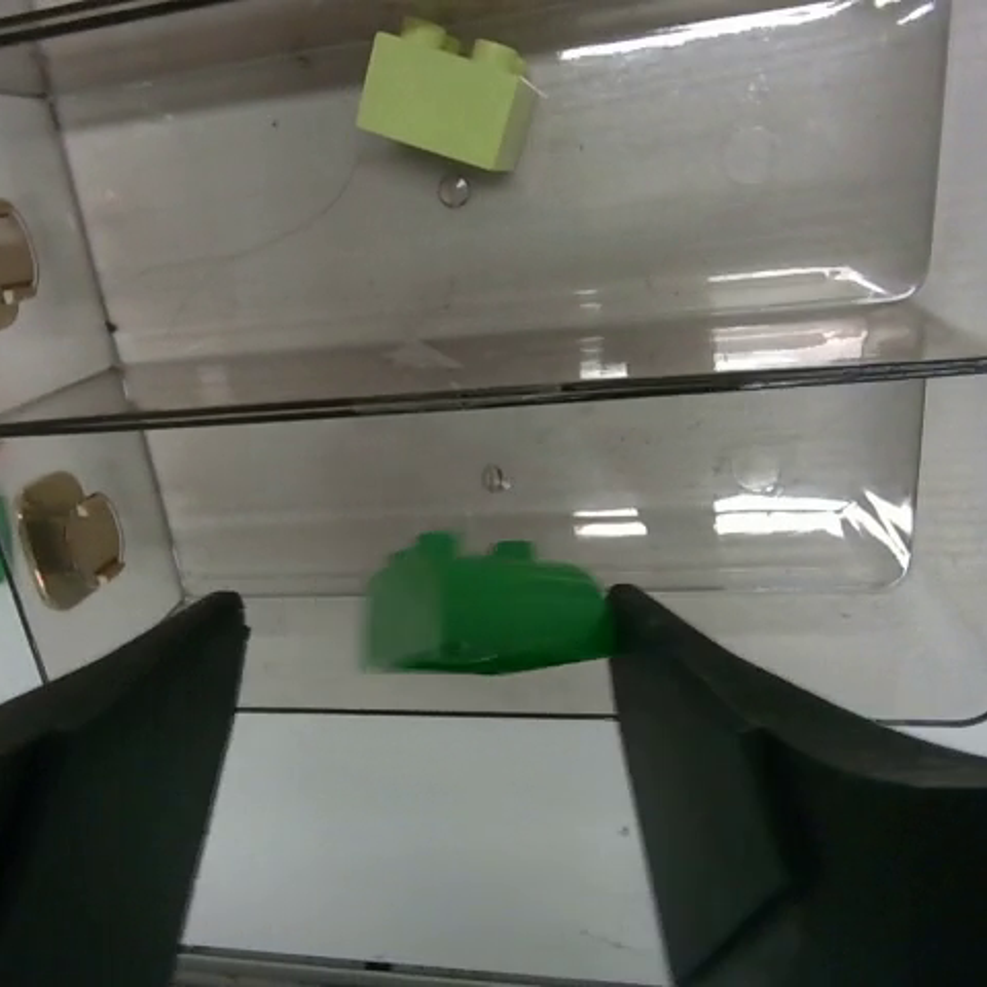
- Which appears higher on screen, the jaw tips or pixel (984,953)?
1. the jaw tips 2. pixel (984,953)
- 1
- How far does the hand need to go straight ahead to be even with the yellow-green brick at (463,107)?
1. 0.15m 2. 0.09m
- 2
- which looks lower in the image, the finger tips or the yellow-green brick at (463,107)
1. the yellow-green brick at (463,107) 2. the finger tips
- 2
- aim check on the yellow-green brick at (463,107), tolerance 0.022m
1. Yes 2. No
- 2
